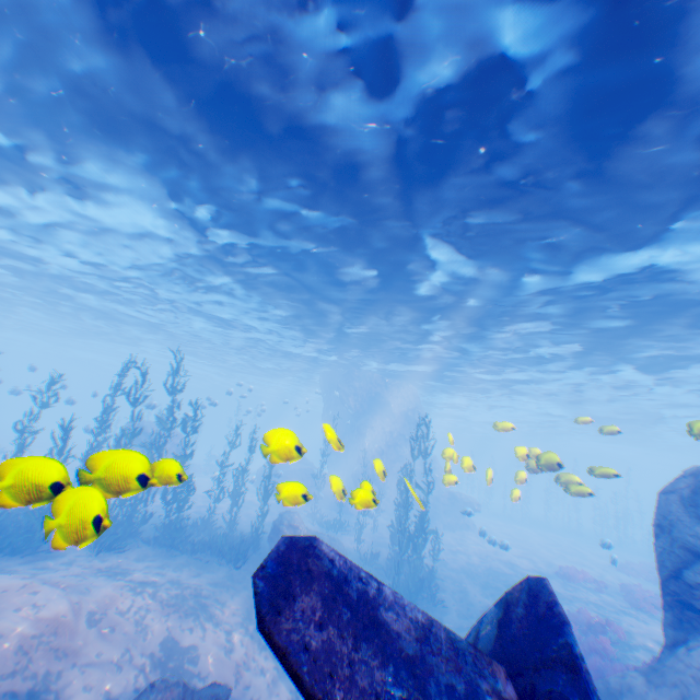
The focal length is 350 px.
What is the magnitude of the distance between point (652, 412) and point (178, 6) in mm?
40822

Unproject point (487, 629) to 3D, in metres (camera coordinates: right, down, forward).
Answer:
(1.61, 3.27, 4.10)

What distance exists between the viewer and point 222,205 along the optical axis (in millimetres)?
12430

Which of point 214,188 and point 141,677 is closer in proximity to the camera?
point 141,677

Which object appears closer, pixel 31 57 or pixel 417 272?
pixel 31 57

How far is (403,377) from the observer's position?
3488cm

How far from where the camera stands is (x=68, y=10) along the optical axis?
7.04m

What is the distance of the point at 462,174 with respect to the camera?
367 inches

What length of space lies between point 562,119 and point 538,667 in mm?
9343

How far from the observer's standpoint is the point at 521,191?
9.55 metres

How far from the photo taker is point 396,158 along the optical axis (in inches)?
361

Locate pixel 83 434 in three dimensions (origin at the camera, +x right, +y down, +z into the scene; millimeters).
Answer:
(-42161, 13419, 55406)

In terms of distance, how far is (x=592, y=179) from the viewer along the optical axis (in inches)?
346

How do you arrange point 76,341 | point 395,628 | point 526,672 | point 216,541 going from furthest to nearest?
point 76,341
point 216,541
point 526,672
point 395,628

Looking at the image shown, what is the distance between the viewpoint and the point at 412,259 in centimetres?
1375

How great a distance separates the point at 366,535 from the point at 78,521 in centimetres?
2304

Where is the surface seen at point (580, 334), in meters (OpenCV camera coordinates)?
(11.69, -0.81, 17.77)

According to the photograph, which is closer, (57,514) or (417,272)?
(57,514)

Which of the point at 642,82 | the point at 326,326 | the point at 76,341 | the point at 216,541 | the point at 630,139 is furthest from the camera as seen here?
the point at 76,341

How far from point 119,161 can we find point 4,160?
4.71 metres

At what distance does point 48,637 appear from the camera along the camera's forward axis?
24.3 ft

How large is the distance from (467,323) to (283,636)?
18145 mm

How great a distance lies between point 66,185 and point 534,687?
709 inches
